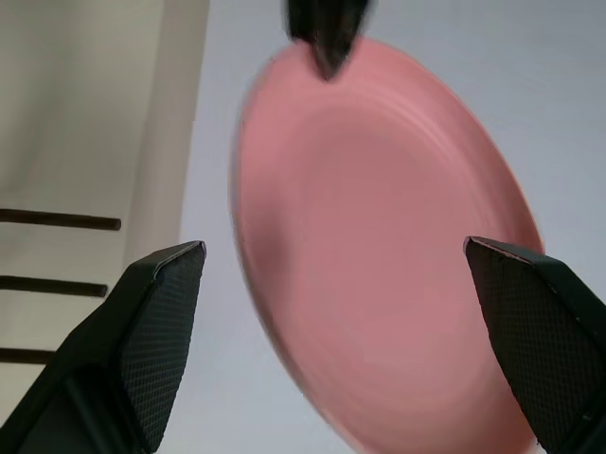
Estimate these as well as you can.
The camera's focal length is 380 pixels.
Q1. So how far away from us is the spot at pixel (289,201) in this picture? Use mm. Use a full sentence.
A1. Along the camera's viewing axis, the spot at pixel (289,201) is 149 millimeters out.

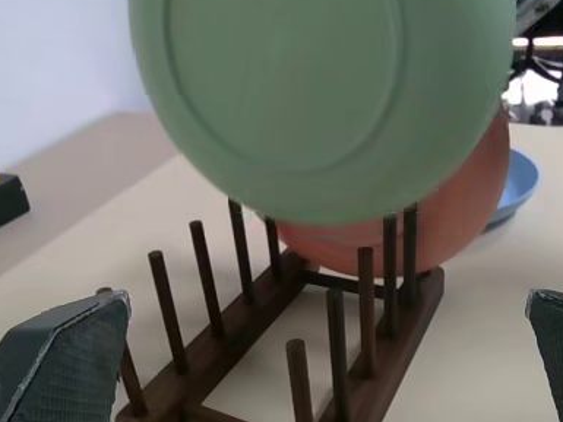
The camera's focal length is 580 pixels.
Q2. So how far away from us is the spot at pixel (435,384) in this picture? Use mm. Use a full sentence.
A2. Along the camera's viewing axis, the spot at pixel (435,384) is 315 millimeters out.

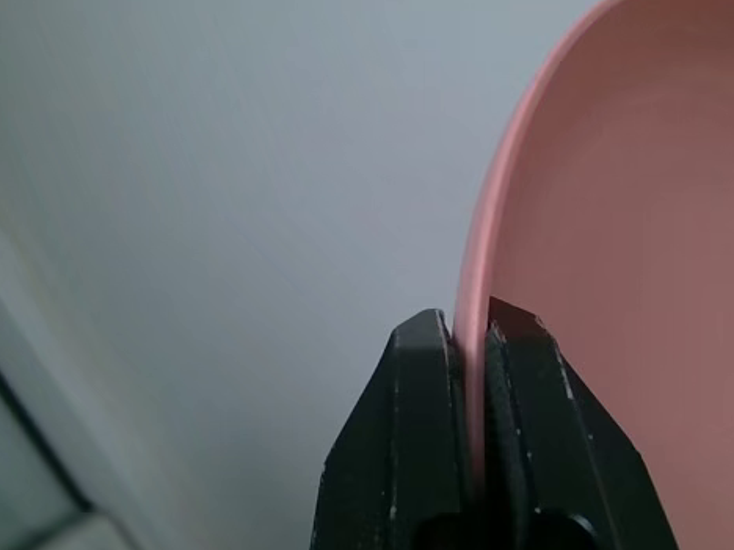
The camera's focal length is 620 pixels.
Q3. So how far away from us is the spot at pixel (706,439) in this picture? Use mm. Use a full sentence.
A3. Along the camera's viewing axis, the spot at pixel (706,439) is 130 millimeters out.

